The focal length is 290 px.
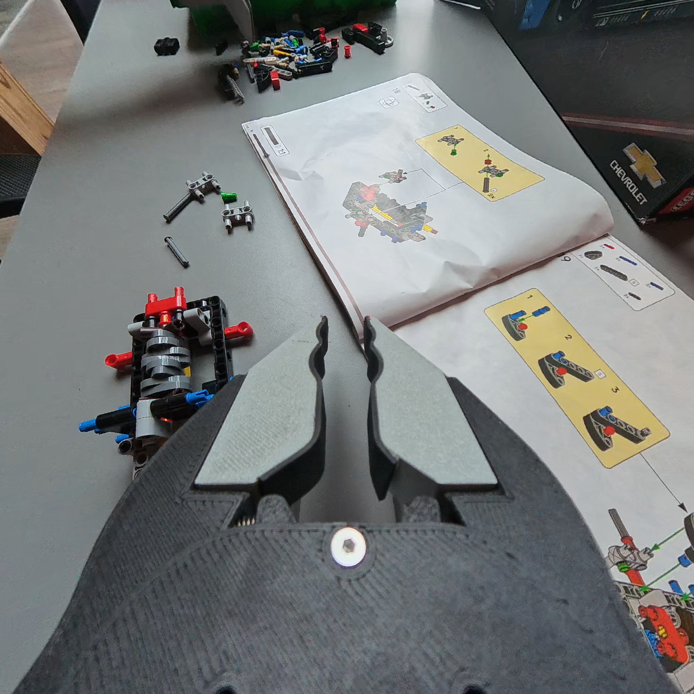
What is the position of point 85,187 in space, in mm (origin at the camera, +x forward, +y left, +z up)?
(263, 236, 144)

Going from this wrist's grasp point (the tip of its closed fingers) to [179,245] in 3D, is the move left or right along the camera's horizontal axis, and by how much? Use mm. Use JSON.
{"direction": "left", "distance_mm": 129}

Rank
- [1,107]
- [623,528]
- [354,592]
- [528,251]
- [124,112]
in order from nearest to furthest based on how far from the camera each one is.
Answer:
[354,592] → [623,528] → [528,251] → [124,112] → [1,107]

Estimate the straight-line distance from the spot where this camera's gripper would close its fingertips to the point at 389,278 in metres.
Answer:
0.050

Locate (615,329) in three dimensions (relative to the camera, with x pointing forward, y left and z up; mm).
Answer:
(170, -157, 10)

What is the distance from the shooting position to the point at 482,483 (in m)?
0.064

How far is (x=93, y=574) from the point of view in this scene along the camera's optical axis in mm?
50

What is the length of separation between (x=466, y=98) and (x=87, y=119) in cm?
39.6

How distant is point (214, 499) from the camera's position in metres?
0.061

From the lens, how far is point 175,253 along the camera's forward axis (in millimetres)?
216

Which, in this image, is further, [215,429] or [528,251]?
[528,251]

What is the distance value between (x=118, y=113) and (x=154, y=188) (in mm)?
148

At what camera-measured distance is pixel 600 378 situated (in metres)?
0.159

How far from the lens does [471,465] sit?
6.8 cm

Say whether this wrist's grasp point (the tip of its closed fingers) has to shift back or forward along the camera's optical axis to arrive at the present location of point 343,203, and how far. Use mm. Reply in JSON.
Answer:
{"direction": "forward", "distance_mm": 70}

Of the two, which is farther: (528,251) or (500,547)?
(528,251)

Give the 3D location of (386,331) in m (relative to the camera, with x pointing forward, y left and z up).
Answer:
(0.120, -0.016, 0.006)

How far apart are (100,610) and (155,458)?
0.028 meters

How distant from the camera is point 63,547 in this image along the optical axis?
143mm

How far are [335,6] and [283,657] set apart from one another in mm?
594

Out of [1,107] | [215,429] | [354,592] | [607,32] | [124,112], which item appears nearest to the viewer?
[354,592]

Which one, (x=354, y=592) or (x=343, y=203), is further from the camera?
(x=343, y=203)

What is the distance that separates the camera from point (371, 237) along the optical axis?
0.204 metres

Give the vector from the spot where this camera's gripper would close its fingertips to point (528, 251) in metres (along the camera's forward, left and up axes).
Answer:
(0.035, -0.117, 0.047)

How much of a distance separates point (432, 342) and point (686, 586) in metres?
0.145

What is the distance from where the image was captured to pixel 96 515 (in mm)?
148

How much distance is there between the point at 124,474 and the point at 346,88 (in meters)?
0.392
